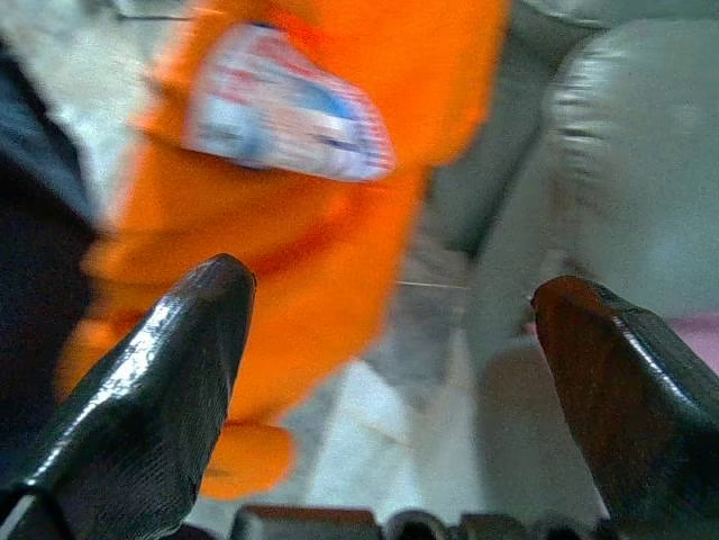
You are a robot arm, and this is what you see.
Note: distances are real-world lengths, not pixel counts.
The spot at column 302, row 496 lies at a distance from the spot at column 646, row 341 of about 29.2 inches.
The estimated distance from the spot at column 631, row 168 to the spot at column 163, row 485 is 15.2 inches.
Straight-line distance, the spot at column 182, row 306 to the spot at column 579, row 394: 2.8 inches.
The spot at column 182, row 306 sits 2.8 inches from the camera.
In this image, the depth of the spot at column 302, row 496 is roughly 27.9 inches.
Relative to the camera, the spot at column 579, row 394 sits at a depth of 3.3 inches.
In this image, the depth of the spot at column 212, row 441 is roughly 3.2 inches.
